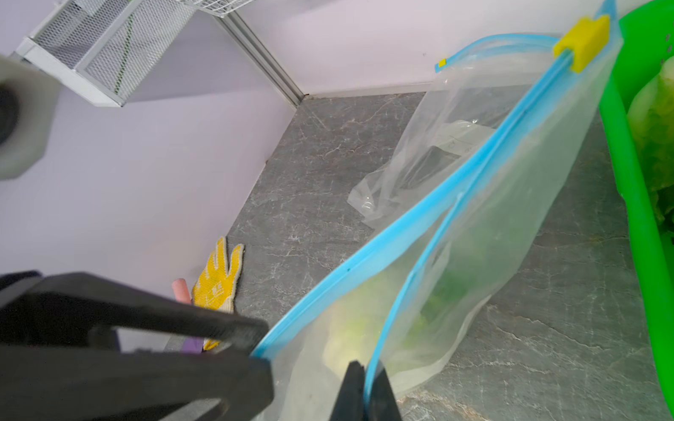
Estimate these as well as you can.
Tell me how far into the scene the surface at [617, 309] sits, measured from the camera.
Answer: ~23.9 cm
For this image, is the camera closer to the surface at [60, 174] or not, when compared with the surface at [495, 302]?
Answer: no
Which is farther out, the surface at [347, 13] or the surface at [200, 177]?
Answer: the surface at [200, 177]
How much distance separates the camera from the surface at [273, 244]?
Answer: ~56.0 cm
